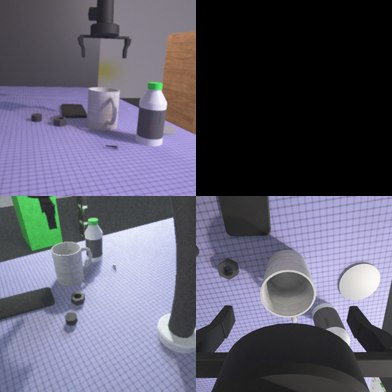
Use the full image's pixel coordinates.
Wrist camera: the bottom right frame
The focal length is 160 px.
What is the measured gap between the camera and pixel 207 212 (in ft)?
0.826

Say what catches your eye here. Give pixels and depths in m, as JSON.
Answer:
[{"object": "nut", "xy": [226, 273], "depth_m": 0.297}, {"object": "bottle", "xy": [329, 320], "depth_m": 0.303}, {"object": "coaster", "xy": [359, 281], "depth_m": 0.327}, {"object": "mug", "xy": [287, 286], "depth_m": 0.323}]

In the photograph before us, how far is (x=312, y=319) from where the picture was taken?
378mm

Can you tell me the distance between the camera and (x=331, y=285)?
332mm

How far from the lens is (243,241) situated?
0.909 ft

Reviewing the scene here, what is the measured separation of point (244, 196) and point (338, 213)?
15.3 cm

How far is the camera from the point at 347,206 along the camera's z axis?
25.8 centimetres

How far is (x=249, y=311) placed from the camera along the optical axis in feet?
1.168

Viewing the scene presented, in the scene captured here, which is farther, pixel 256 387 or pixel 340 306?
pixel 340 306

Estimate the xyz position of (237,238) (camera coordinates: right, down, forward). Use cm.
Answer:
(-9.9, -9.7, 27.4)

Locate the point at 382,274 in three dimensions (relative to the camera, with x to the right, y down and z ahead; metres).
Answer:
(0.184, -0.040, 0.325)

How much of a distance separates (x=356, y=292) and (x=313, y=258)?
12.3cm

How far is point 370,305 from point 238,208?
13.04 inches

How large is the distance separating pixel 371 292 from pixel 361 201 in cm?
18.0

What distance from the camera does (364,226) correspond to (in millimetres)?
275

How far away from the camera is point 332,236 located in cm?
28.1

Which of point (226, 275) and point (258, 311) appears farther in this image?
point (258, 311)
